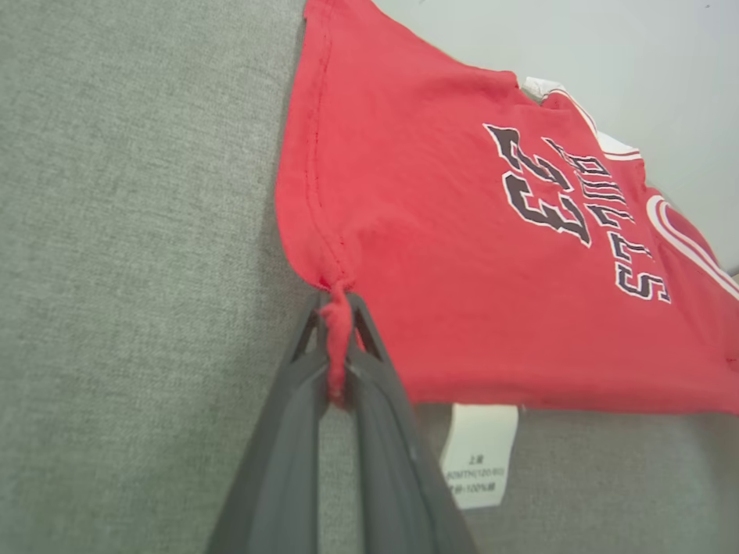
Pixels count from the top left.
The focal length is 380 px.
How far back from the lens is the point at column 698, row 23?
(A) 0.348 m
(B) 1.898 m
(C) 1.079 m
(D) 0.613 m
(D) 0.613 m
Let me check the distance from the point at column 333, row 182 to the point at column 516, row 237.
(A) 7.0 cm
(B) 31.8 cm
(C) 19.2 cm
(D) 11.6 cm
(D) 11.6 cm
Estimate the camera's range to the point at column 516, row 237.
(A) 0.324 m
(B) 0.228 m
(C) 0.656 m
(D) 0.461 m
(B) 0.228 m
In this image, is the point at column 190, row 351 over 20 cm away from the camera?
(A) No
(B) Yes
(A) No
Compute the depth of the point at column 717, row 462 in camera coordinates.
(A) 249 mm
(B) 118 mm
(A) 249 mm
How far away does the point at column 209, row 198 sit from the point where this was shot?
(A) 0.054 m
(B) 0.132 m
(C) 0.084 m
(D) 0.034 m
(B) 0.132 m
